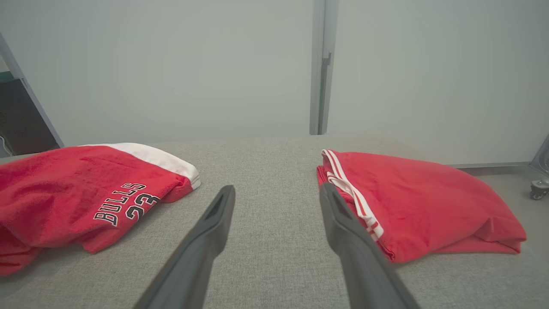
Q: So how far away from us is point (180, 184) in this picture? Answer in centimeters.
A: I'd say 27.9cm.
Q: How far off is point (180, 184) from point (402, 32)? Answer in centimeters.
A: Around 75.1cm.
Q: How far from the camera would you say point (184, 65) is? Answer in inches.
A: That's 25.9in.
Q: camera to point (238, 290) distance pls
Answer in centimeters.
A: Estimated at 18.4cm.
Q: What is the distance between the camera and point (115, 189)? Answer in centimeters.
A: 24.6cm, roughly.
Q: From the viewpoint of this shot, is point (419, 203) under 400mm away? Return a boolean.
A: True
